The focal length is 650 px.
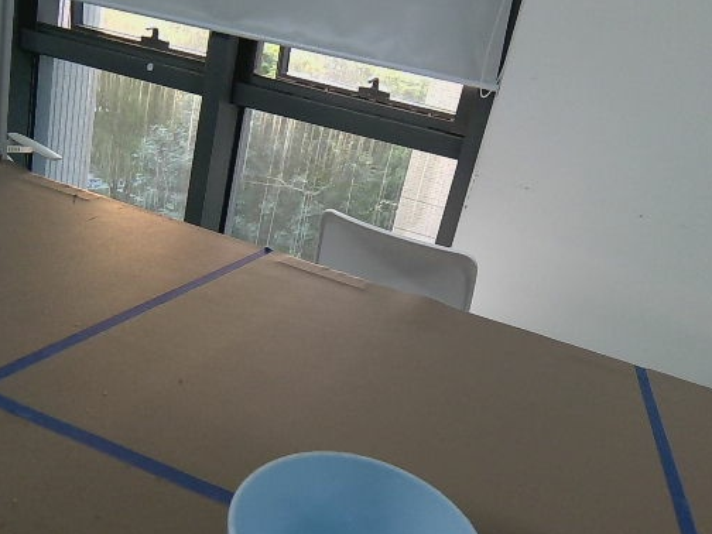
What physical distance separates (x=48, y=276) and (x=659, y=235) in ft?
4.855

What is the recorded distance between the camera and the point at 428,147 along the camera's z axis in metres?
2.067

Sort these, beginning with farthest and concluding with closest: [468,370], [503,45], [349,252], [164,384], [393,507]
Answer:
[503,45], [349,252], [468,370], [164,384], [393,507]

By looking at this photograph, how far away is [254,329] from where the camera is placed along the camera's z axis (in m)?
0.510

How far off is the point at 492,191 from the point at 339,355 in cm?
129.6

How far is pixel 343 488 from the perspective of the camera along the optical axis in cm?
22.4

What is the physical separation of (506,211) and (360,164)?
0.619 meters

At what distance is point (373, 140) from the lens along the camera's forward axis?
2135 millimetres

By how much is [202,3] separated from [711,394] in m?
1.906

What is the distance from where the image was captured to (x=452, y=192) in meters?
2.001

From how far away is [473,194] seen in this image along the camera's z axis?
1.733m

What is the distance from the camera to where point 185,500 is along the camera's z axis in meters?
0.306

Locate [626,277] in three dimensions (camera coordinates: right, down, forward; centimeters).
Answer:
(67.8, 2.7, 165.7)

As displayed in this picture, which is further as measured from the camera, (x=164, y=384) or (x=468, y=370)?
(x=468, y=370)

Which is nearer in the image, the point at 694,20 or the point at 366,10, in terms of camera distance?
the point at 694,20

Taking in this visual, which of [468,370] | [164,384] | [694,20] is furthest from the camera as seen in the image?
[694,20]

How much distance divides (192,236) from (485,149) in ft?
3.789

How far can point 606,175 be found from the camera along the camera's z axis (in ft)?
5.334

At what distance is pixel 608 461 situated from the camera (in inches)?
17.38

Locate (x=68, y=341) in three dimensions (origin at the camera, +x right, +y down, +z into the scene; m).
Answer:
(-0.191, 0.049, 0.426)

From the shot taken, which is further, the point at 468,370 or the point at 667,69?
the point at 667,69

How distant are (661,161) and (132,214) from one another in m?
1.315

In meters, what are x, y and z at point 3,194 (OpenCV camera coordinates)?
(-0.378, -0.078, 0.691)
